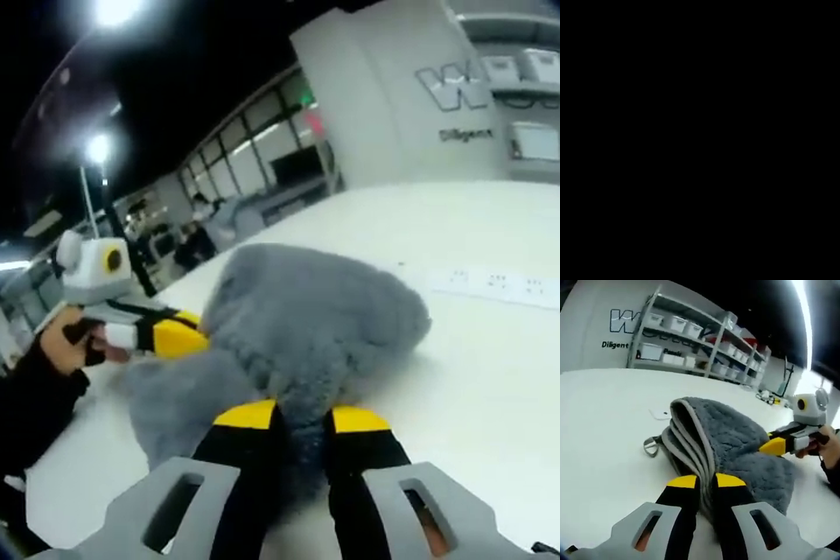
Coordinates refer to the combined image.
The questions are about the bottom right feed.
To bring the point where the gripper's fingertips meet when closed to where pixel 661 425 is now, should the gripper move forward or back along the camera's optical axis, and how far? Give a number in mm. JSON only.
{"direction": "forward", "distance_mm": 120}

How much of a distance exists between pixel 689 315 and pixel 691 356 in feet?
3.016

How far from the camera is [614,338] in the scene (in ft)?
4.665

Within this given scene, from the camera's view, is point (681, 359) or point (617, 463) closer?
point (617, 463)

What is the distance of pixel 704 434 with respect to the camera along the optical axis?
0.126 m

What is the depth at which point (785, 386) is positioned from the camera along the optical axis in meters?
1.759

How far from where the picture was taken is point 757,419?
47.4 centimetres

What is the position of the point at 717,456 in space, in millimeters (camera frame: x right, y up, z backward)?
(19, -40, -130)

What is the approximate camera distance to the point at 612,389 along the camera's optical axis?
0.321 metres

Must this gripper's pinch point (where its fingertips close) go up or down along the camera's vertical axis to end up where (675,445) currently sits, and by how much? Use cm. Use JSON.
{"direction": "up", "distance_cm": 2.2}

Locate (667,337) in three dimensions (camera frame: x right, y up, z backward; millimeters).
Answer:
(-677, 1688, -2065)

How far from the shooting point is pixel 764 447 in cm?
19.0

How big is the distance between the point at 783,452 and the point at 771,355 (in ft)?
20.443

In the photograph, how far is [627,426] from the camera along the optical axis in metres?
0.203

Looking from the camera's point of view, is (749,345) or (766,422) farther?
(749,345)

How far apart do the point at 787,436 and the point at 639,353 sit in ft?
7.394

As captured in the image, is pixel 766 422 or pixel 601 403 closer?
pixel 601 403

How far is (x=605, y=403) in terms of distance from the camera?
240mm

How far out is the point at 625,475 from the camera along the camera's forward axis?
12.2cm

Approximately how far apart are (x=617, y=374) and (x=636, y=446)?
53.1cm

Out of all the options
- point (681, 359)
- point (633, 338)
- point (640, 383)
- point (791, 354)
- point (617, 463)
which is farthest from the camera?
point (791, 354)

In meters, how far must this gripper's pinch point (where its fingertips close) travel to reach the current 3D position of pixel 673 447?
0.037

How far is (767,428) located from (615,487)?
1.531 ft

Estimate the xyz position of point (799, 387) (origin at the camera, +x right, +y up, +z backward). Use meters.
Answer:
(4.458, 1.455, -4.043)

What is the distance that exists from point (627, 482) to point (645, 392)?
1.066ft

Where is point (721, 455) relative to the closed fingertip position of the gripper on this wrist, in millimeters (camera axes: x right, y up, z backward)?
(23, 9, -13)

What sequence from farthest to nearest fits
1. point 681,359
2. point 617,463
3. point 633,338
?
point 681,359 > point 633,338 > point 617,463
